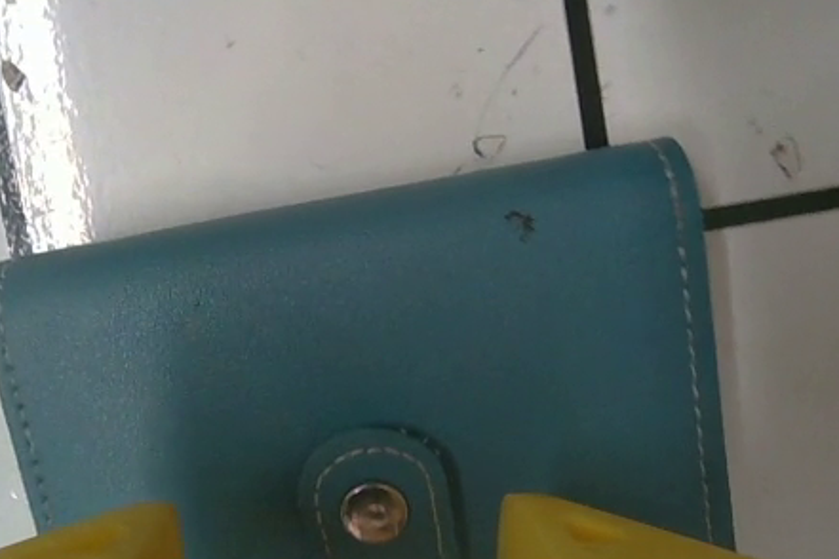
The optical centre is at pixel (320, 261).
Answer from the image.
[request] Give the vector from the gripper fingertips to the metal snap in metres, in the camera frame with x right, y down, z forward.
[reply] [0.006, 0.003, 0.018]
